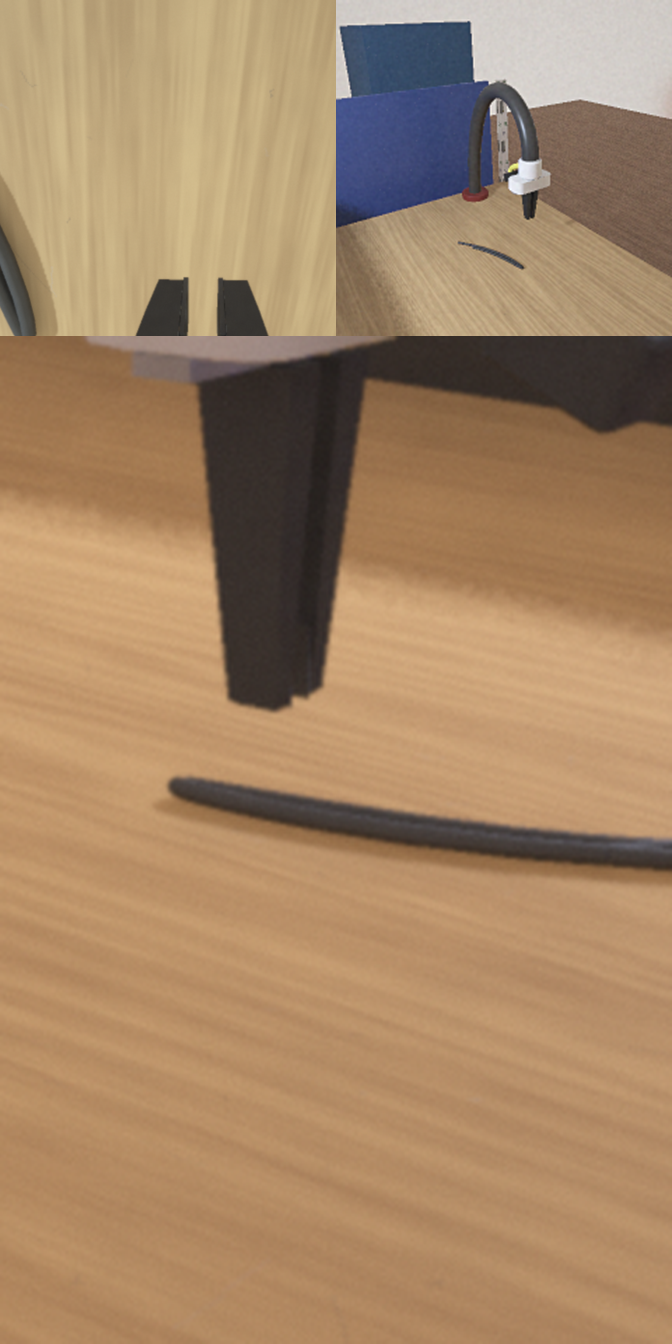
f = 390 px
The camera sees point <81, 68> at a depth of 15.8 cm.
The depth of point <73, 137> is 16.8 cm.
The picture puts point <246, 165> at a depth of 16.4 cm.
